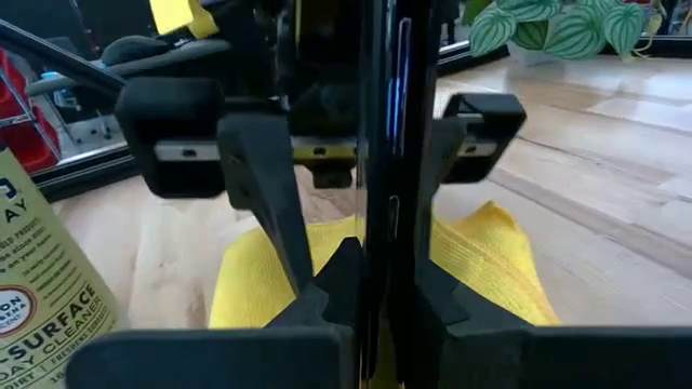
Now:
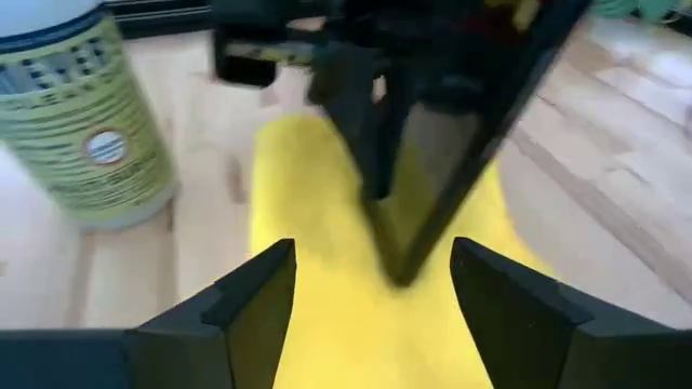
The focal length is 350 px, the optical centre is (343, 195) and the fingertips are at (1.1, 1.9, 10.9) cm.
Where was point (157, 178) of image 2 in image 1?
[87, 337]
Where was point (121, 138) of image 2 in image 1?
[20, 297]
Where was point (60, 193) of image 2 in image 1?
out of view
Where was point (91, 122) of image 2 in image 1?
out of view
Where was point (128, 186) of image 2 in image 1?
[39, 357]
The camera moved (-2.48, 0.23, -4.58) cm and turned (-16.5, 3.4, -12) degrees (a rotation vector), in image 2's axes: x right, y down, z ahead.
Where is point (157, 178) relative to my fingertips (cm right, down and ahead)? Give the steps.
In image 1: (87, 337)
Lens distortion: small
Corrected for the turn = (87, 337) rotated by (16.5, -3.4, 12) degrees = (54, 177)
Parallax in x = 54 − 157 = -103 px
Pixels from centre = 54 − 343 = -289 px
Depth = (focal length × move right − pixels from centre × move ahead) ÷ parallax = (350 × (-2.48) − (-289) × (-4.58)) ÷ (-103) = (-868 − 1323.62) ÷ (-103) = -2191.62 ÷ (-103) = 21.3 cm
Right of the camera = (x − centre x) × depth ÷ focal length = (157 − 343) × 21.3 ÷ 350 = -11.3 cm
Down from the camera = (y − centre y) × depth ÷ focal length = (178 − 195) × 21.3 ÷ 350 = -1.0 cm
From the fingertips = (right, down, depth) − fingertips = (-11.3, -1.0, 21.3) − (1.1, 1.9, 10.9) = (-12.4, -2.9, 10.4) cm
Would closing now pinch that exact spot? no
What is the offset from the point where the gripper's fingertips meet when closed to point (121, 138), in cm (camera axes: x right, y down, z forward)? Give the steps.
In image 1: (20, 297)
Lens distortion: small
Corrected for the turn = (20, 297) rotated by (16.5, -3.4, 12) degrees = (-20, 123)
Parallax in x = -20 − 121 = -141 px
Pixels from centre = -20 − 343 = -363 px
Depth = (focal length × move right − pixels from centre × move ahead) ÷ parallax = (350 × (-2.48) − (-363) × (-4.58)) ÷ (-141) = (-868 − 1662.54) ÷ (-141) = -2530.54 ÷ (-141) = 17.9 cm
Right of the camera = (x − centre x) × depth ÷ focal length = (121 − 343) × 17.9 ÷ 350 = -11.4 cm
Down from the camera = (y − centre y) × depth ÷ focal length = (138 − 195) × 17.9 ÷ 350 = -2.9 cm
From the fingertips = (right, down, depth) − fingertips = (-11.4, -2.9, 17.9) − (1.1, 1.9, 10.9) = (-12.5, -4.8, 7.0) cm
Would closing now pinch that exact spot? no
